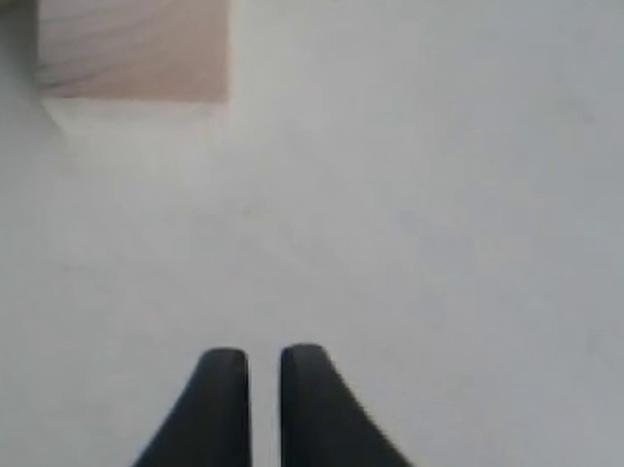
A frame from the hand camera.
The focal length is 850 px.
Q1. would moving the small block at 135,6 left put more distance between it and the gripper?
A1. Yes.

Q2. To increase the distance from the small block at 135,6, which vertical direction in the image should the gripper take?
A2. down

